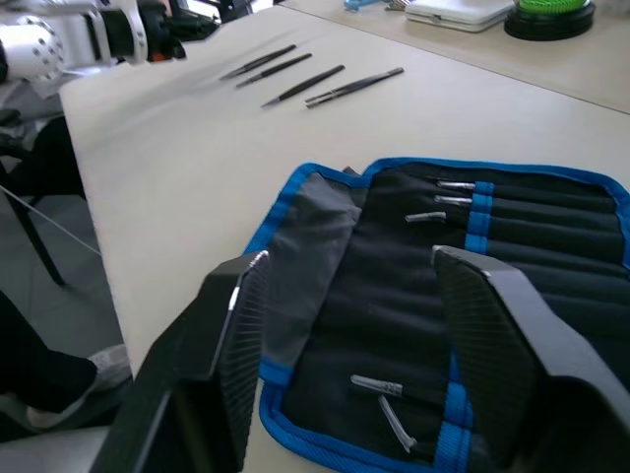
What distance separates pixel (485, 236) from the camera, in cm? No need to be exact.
Close to 24 centimetres.

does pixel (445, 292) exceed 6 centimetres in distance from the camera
Yes.

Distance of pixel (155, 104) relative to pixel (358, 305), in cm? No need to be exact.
Roughly 44 centimetres in a straight line.

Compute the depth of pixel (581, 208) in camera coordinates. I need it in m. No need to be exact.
About 0.24 metres.

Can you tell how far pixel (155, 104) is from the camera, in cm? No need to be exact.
It's about 52 centimetres away.

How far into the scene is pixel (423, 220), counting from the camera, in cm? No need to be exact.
Pixel (423, 220) sits about 26 centimetres away.

